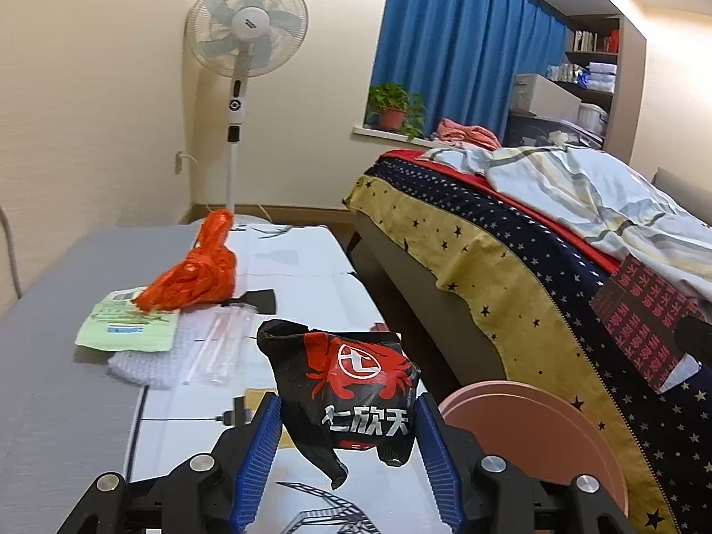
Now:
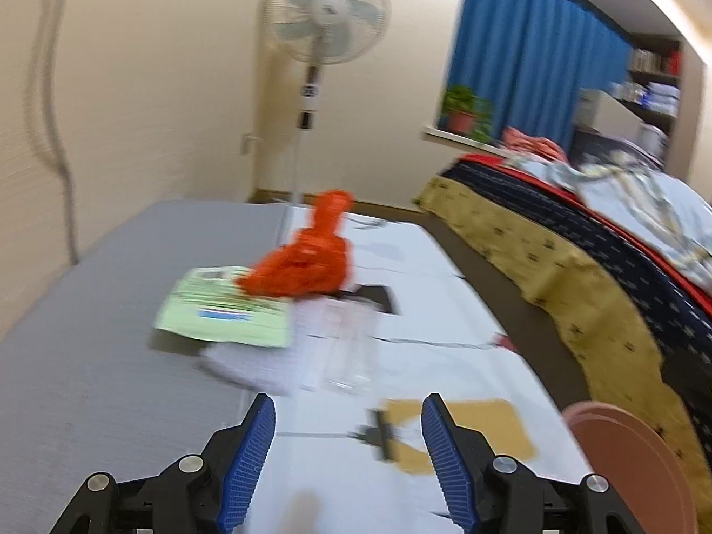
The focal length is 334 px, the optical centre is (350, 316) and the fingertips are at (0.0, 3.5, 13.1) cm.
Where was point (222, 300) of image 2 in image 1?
[126, 317]
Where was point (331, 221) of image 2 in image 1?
[216, 238]
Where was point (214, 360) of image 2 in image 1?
[116, 366]
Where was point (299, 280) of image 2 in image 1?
[186, 293]
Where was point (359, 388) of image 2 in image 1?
[227, 381]
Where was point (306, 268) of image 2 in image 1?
[193, 283]
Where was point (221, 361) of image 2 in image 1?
[121, 366]
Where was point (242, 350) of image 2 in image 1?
[137, 356]
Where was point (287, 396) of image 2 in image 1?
[167, 390]
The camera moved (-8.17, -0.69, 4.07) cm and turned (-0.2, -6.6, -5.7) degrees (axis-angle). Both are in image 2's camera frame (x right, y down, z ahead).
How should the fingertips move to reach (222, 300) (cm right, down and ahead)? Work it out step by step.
In image 1: (126, 317)
Lens distortion: too large to triangulate
Depth by eye ≈ 24.5 cm
Right of the camera ≈ -9.9 cm
Down from the camera ≈ -1.2 cm
From the fingertips = (right, down, depth) - fingertips = (-9.9, -1.2, 24.5) - (0.0, 3.5, 13.1) = (-9.9, -4.7, 11.4) cm
Is that point where the fingertips would close? no
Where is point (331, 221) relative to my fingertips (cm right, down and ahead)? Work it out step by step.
In image 1: (216, 238)
Lens distortion: too large to triangulate
Depth by eye ≈ 31.6 cm
Right of the camera ≈ -1.8 cm
Down from the camera ≈ -9.3 cm
From the fingertips = (right, down, depth) - fingertips = (-1.8, -9.3, 31.6) - (0.0, 3.5, 13.1) = (-1.8, -12.8, 18.5) cm
Is that point where the fingertips would close? no
